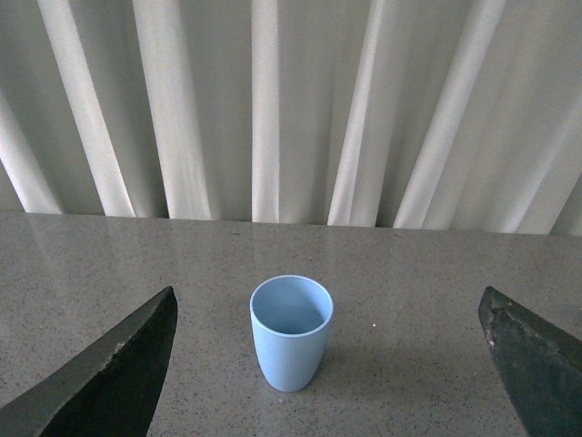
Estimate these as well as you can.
Q1. How far into the scene is the spot at pixel <313, 129>, counting from the camera? Answer in a sentence.
A1. It's roughly 22.3 inches from the lens.

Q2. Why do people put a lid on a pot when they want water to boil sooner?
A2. The lid keeps heat and steam in, so the water warms up faster.

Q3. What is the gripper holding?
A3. Nothing

Q4. Is the gap between the camera and the grey speckled table near <436, 274> smaller than 10 inches? (yes/no)
A4. no

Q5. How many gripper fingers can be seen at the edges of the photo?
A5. Two gripper fingers can be seen, one on each side.

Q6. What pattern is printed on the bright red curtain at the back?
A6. The curtain at the back isn't bright red but a plain pale grey or white, with no printed pattern.

Q7. Camera distance of the spot at pixel <455, 156>? Answer in a sentence.
A7. The depth is 22.2 inches.

